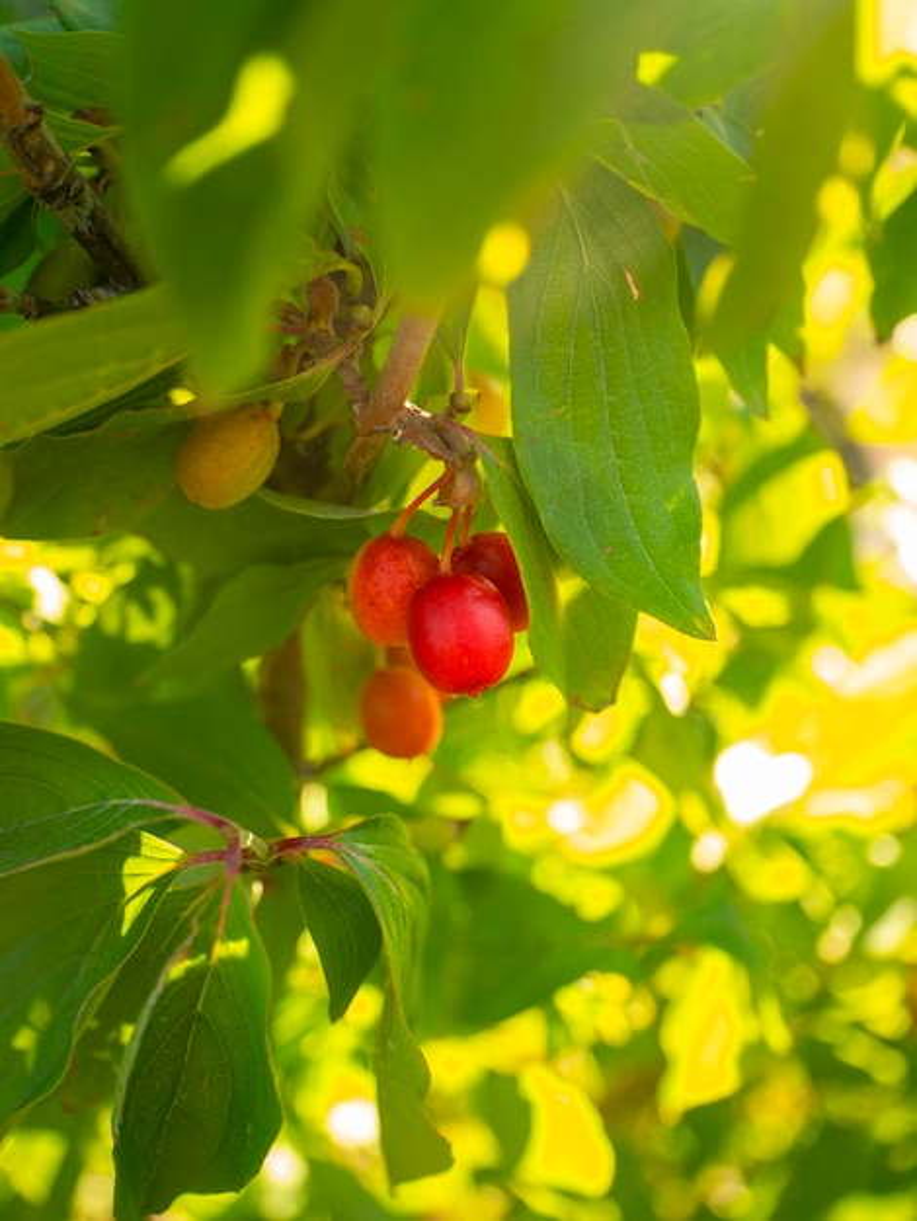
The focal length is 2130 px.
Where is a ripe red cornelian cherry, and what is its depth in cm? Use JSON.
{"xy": [461, 632], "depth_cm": 26.2}
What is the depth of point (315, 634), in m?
0.336
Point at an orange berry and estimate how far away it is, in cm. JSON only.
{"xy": [389, 584], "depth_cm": 27.2}
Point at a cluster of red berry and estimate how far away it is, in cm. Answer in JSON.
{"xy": [432, 629], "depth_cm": 26.2}
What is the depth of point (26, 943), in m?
0.262
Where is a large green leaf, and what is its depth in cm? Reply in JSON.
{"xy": [607, 398], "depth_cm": 25.9}
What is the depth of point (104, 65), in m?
0.254
